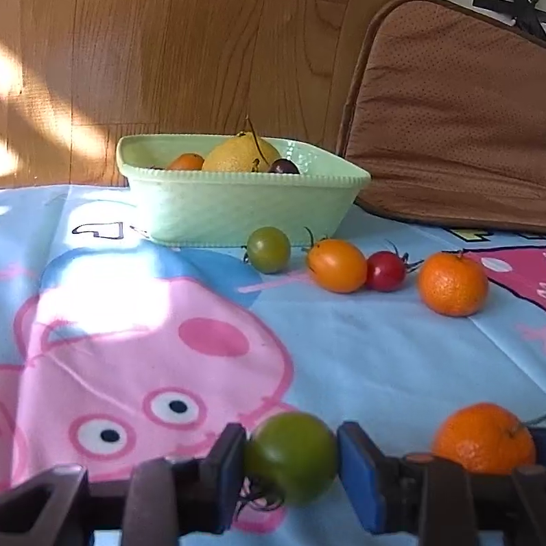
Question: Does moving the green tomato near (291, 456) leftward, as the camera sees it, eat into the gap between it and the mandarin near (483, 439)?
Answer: no

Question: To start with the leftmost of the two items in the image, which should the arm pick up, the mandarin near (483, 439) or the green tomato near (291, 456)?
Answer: the green tomato

